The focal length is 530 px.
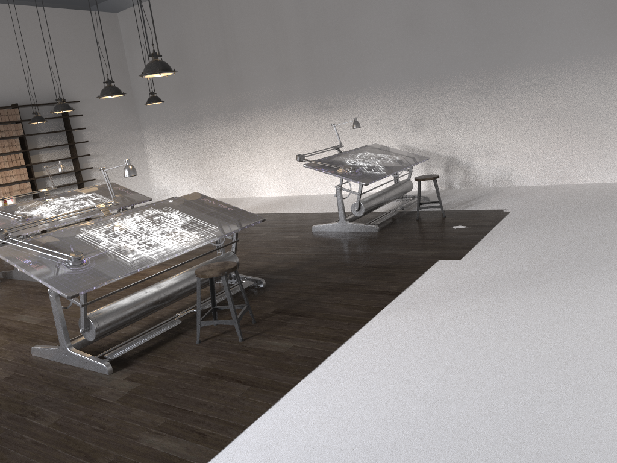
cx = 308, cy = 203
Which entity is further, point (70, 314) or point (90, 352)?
point (70, 314)

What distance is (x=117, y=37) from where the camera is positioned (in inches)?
472

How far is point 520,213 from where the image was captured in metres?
6.38

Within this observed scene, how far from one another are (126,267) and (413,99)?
19.9ft

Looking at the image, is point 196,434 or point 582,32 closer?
point 196,434

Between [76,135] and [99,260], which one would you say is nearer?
[99,260]

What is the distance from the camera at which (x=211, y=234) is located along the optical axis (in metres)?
4.57

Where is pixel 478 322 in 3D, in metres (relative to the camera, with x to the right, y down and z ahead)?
(1.15, 0.80, 3.61)

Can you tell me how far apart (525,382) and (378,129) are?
6.68 m

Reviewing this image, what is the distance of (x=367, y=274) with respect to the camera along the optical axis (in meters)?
4.97

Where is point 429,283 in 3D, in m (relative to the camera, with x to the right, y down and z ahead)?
(1.02, 0.67, 4.49)

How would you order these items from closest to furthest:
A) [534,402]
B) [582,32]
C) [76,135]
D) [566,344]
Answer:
[534,402], [566,344], [582,32], [76,135]

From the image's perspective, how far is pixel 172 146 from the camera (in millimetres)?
11993

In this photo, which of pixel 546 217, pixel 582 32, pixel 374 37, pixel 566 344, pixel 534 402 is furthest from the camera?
pixel 374 37

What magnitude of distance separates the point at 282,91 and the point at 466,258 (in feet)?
19.7

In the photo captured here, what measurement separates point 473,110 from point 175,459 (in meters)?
6.96

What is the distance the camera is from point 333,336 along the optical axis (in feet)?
12.2

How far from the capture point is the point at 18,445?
2.92m

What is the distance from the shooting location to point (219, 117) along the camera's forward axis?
1103 cm

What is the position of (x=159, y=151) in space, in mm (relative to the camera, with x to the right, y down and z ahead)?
(-3427, -1194, 12263)

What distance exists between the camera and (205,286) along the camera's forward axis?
5020 millimetres

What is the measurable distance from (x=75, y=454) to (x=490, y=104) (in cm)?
714

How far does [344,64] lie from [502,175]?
323 centimetres
